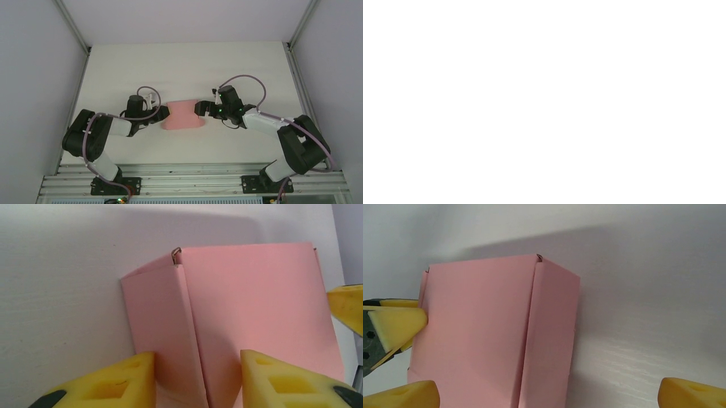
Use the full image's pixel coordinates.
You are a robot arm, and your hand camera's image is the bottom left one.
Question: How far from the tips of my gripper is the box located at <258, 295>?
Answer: 46 mm

